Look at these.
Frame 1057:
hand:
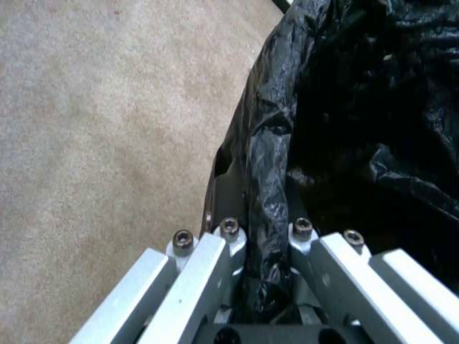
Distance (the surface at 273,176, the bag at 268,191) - 0.6 cm
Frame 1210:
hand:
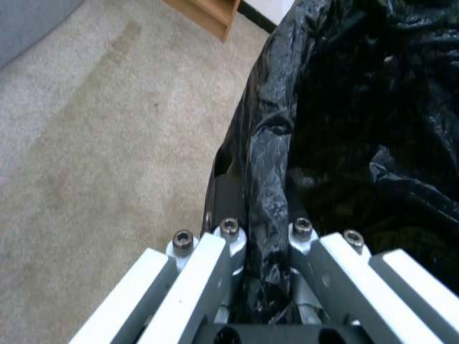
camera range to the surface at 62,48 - 57.4 cm
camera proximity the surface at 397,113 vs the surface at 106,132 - The surface at 397,113
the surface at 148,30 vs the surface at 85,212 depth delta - 34.3 cm
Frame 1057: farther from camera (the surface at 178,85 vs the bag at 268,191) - The surface at 178,85
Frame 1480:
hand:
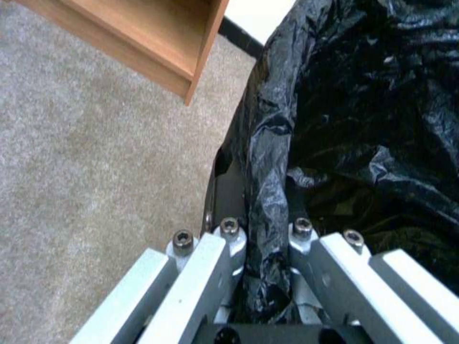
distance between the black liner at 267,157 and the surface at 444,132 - 17.3 cm
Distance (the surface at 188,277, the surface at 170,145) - 44.5 cm
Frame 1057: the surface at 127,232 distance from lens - 39.7 cm
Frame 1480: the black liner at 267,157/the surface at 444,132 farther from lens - The surface at 444,132
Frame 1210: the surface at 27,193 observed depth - 39.8 cm
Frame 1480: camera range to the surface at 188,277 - 7.2 cm
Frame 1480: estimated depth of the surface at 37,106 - 39.4 cm
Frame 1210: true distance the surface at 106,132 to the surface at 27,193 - 17.2 cm
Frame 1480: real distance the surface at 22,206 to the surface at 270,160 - 38.7 cm
